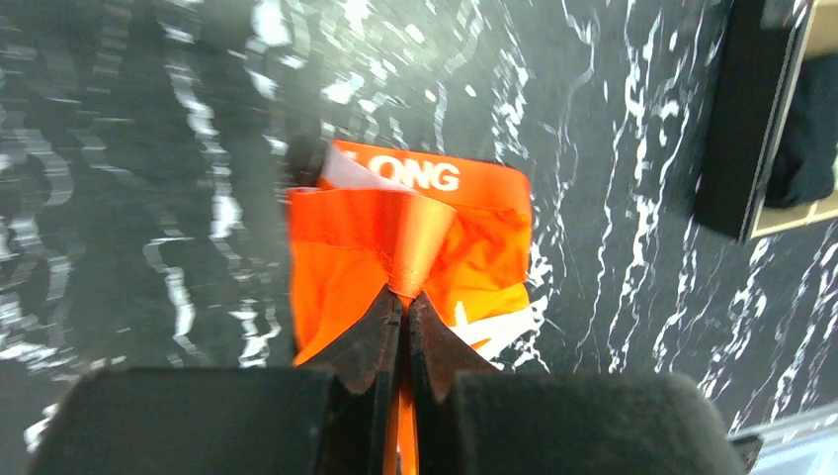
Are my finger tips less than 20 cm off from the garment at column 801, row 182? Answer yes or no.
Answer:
no
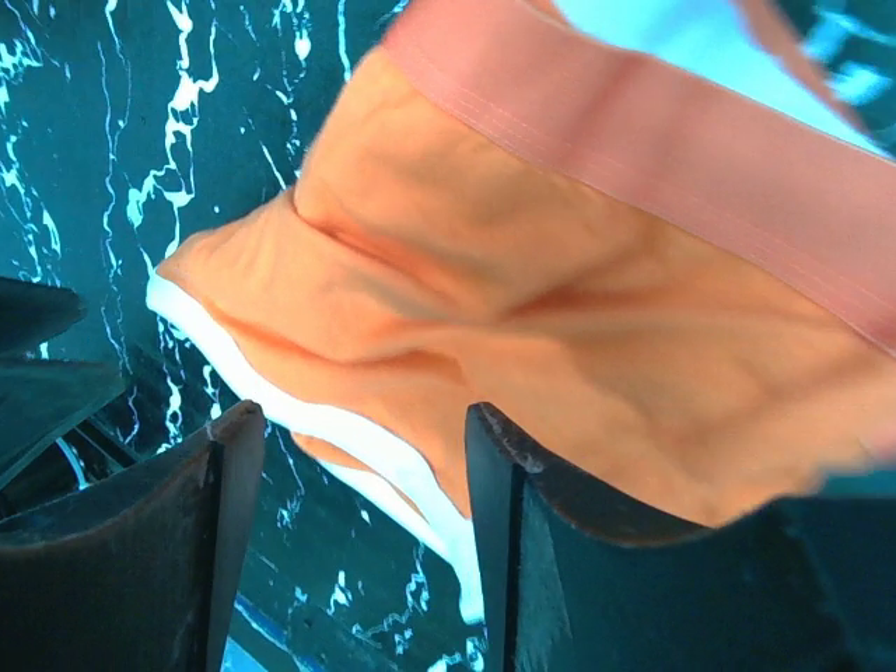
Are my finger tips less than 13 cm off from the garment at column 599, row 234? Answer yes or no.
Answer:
yes
